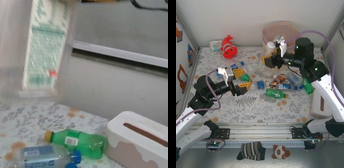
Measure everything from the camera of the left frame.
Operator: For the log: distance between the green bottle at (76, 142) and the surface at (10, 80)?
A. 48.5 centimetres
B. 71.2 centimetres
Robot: A
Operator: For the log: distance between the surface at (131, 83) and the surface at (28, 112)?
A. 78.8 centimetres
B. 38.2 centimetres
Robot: B
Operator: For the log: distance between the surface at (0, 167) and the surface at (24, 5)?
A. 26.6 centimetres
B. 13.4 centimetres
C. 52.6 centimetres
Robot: C
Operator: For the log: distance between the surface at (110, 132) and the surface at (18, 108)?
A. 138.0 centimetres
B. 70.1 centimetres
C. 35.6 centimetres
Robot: C
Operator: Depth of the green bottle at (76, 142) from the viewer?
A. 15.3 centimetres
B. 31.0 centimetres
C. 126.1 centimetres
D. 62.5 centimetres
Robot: D
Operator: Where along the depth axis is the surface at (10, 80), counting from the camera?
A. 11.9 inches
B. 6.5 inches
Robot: B
